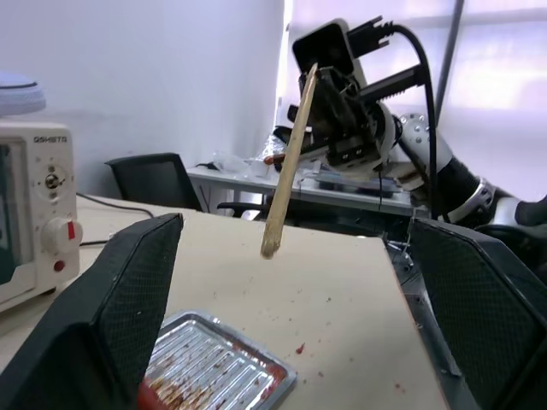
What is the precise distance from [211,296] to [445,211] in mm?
295

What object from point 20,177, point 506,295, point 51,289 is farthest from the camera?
point 51,289

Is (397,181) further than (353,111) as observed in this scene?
Yes

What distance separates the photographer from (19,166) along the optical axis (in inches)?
12.01

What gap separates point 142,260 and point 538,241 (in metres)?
0.39

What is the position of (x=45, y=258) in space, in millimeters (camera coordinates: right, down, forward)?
(-231, 53, 345)

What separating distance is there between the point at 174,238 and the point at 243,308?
334mm

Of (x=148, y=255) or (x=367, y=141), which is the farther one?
(x=367, y=141)

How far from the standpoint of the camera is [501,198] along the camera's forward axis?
0.37 meters

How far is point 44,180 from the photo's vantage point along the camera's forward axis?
0.33 metres

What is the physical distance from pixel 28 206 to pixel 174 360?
19.8cm

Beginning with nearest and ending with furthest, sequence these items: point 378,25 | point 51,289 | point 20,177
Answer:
1. point 378,25
2. point 20,177
3. point 51,289

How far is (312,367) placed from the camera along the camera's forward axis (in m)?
0.32

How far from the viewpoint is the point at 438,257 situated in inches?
3.43

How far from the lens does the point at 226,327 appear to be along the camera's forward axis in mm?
351

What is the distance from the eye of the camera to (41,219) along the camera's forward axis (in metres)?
0.33

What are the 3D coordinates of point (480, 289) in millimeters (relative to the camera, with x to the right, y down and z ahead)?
(44, 17, 70)

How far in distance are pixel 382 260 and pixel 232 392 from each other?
41.9 cm

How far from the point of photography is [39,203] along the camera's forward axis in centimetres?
32.4

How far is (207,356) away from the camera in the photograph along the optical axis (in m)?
0.31

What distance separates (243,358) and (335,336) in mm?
112

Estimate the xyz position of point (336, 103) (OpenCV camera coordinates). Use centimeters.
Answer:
(4.9, -7.7, 25.1)

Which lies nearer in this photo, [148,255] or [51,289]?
[148,255]
